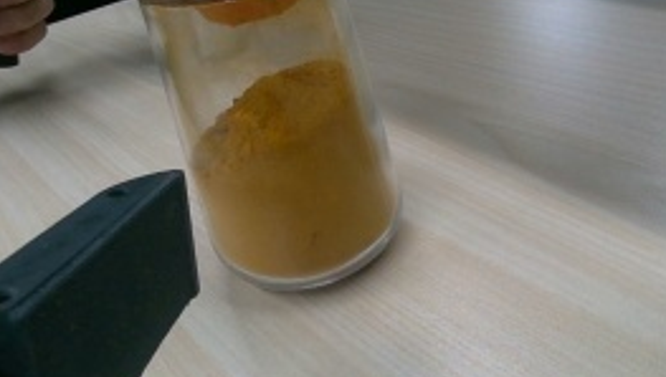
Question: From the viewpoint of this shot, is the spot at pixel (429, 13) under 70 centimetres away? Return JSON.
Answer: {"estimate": true}

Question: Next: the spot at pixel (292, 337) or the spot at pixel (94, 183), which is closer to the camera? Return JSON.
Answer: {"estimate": "spot at pixel (292, 337)"}

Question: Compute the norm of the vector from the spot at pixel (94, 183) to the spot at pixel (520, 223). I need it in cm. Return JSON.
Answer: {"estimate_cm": 21.5}

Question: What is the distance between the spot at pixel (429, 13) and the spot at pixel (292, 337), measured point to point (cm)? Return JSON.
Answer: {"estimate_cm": 30.7}

